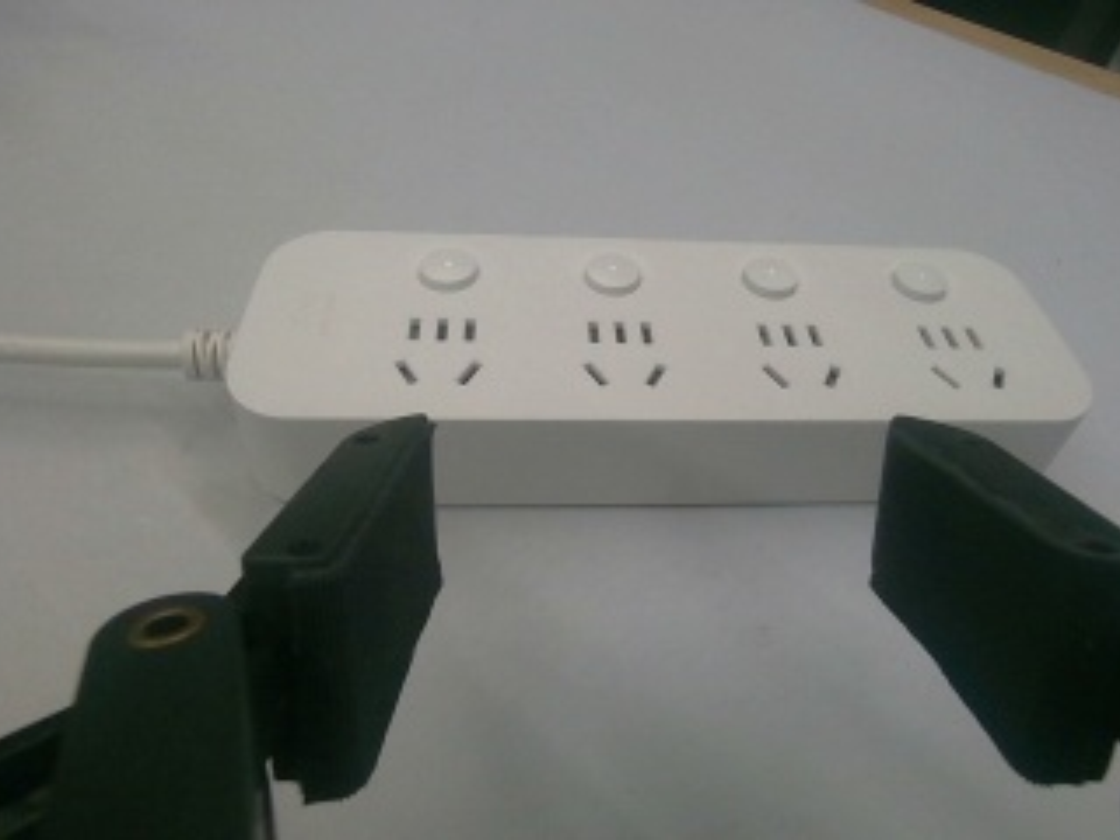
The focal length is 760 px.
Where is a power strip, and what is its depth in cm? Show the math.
Position in the image: (638, 372)
Edge pixels: (229, 362), (1086, 385)
Apparent span = sqrt((1086 - 229)^2 + (385 - 362)^2) = 857 px
Actual span: about 19.9 cm
Depth = focal length * actual span / apparent span = 760 * 19.9 / 857 = 17.6 cm
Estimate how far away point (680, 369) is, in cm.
17.4
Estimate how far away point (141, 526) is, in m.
0.171
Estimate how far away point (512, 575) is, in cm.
17.1
